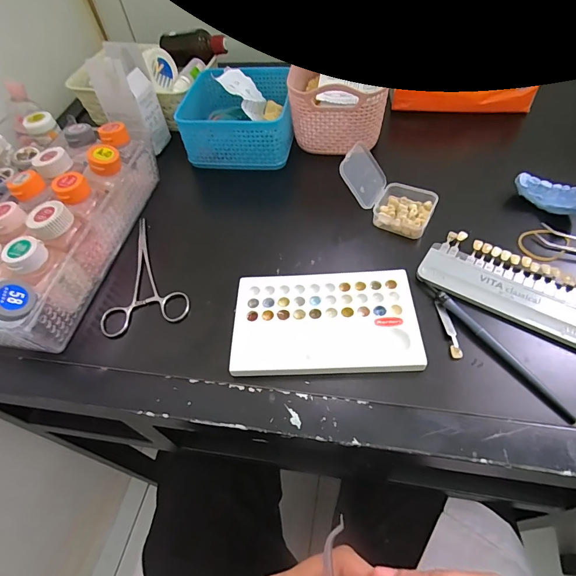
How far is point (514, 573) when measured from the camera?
307mm

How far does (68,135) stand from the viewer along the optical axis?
0.395 meters

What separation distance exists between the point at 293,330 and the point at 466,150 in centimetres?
40.0

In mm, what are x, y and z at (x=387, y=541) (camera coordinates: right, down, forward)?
(94, 239, 348)

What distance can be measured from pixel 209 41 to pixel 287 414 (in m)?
0.501

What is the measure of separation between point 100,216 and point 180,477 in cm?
30.8

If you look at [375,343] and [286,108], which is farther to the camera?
[286,108]

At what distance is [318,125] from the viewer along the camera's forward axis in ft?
1.383

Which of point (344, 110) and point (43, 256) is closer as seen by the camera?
point (43, 256)

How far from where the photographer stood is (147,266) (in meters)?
0.375

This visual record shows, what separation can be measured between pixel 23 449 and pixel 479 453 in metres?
0.682

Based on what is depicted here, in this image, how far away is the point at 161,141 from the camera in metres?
0.491

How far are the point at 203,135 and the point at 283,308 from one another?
0.790 ft

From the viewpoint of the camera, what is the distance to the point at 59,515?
652mm

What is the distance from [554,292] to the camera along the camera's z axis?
1.038 ft

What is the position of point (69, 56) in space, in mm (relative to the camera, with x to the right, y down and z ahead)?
(-347, -366, 585)

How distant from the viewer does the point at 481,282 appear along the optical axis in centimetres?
32.5

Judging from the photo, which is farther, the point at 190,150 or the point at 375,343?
the point at 190,150

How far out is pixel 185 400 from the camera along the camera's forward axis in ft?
0.947

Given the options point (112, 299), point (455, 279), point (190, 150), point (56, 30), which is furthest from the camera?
point (56, 30)

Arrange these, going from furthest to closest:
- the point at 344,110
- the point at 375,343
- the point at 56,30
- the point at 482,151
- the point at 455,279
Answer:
the point at 56,30 > the point at 482,151 > the point at 344,110 > the point at 455,279 > the point at 375,343

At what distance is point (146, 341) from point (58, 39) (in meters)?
0.543

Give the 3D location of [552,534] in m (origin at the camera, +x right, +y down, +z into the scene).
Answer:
(0.550, 0.512, 0.767)
